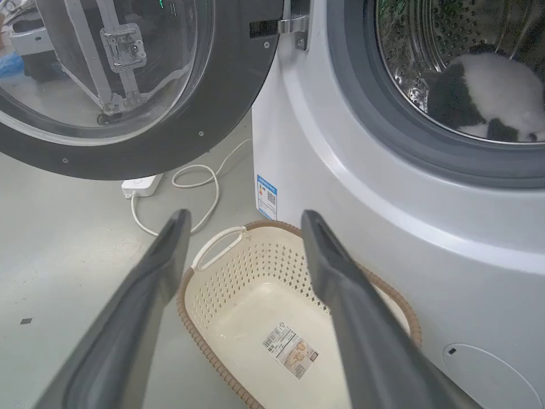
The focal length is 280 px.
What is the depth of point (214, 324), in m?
0.502
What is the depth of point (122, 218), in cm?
76.1
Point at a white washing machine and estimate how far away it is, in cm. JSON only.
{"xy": [460, 211], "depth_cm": 29.8}
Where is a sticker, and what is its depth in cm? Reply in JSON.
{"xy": [291, 350], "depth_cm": 46.8}
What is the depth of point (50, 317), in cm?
55.5
